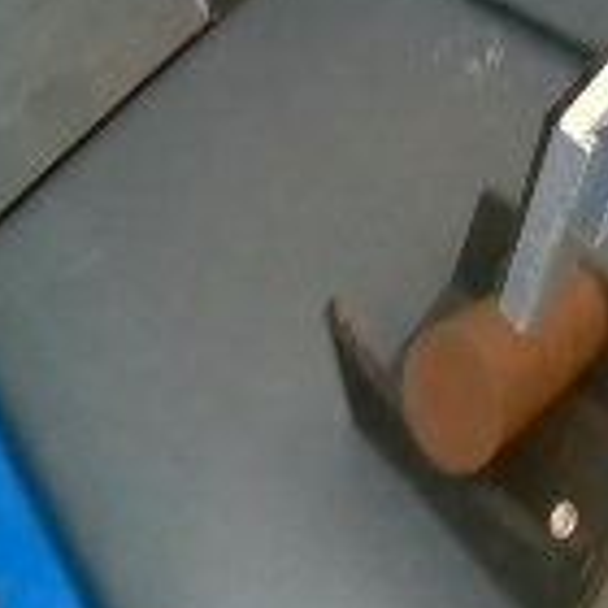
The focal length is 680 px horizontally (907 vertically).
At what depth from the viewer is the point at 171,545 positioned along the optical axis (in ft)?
1.086

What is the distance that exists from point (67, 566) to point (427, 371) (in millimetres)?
166

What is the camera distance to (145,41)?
476 mm

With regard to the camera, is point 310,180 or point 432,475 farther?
point 310,180

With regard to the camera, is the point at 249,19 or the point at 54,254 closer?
the point at 54,254

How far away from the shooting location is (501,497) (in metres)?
0.246

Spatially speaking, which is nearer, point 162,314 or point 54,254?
point 162,314

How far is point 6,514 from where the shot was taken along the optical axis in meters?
0.298

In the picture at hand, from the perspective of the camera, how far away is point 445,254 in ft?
1.211

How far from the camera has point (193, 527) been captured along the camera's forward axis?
0.332 metres

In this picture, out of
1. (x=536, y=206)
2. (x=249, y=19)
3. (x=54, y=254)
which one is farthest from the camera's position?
(x=249, y=19)

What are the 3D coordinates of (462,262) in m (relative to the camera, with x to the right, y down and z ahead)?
(0.082, -0.016, 0.348)

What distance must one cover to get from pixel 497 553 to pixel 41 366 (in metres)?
0.263

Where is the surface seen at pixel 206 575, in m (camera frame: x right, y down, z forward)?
(-0.045, 0.094, 0.321)

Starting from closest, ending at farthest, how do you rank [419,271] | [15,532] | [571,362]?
[571,362]
[15,532]
[419,271]

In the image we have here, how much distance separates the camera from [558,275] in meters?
0.119

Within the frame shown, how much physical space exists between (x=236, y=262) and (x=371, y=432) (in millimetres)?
123

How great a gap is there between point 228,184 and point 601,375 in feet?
0.764

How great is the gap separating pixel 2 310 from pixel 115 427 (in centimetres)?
11.0

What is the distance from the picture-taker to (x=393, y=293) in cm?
36.6

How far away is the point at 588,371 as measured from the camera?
30.8cm

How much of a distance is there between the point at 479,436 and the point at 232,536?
139mm

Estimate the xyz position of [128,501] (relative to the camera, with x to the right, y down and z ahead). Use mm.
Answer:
(-87, 74, 346)
